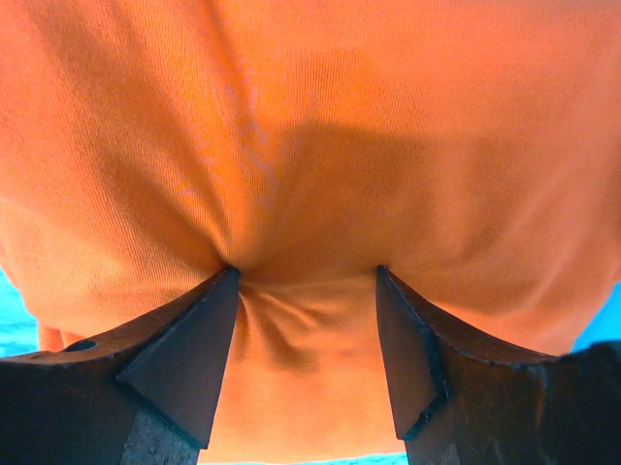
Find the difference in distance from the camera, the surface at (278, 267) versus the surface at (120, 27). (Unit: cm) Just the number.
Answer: 3.7
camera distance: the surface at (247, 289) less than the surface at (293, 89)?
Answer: No.
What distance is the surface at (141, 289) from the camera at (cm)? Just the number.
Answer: 13.1
